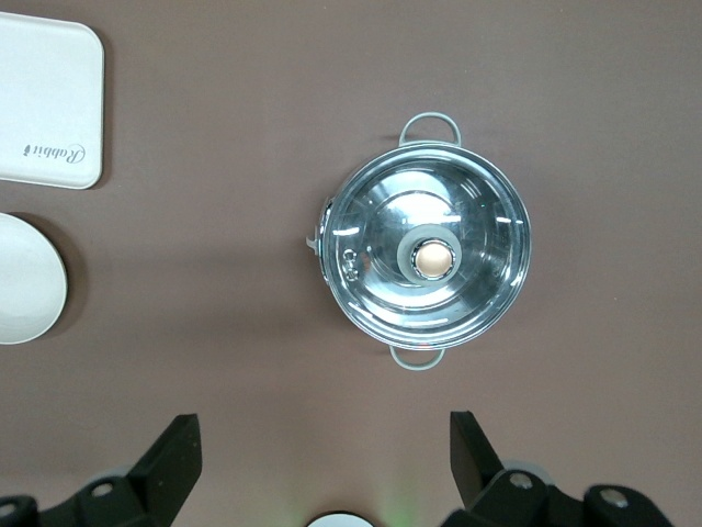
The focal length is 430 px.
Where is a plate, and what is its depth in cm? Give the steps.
Position in the image: (33, 271)
Edge pixels: (33, 227), (33, 338)
Apparent size = 338 - 227 = 111 px
True size ≈ 16.7 cm
Distance = focal length * true size / apparent size = 430 * 16.7 / 111 = 64.7 cm
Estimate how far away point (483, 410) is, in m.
0.661
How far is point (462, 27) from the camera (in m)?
0.563
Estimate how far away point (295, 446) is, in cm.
67.8
